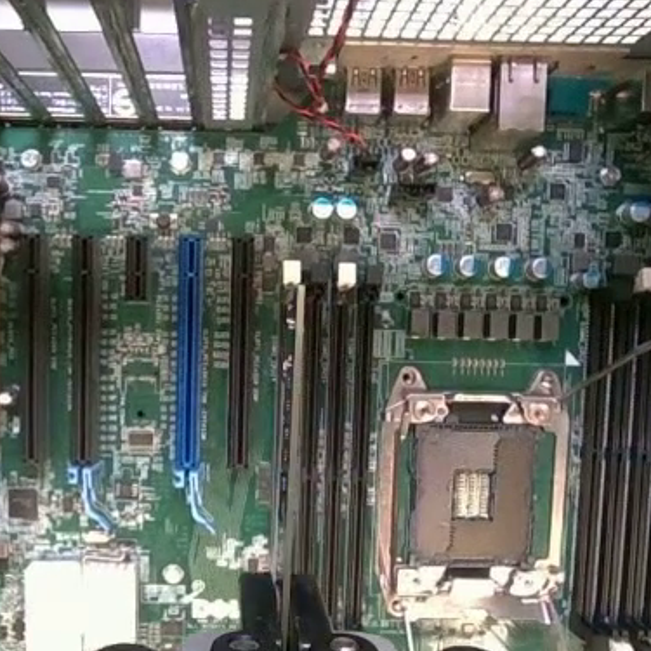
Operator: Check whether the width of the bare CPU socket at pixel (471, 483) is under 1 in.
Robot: Nope.
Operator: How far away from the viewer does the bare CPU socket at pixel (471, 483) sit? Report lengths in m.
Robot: 0.276 m.
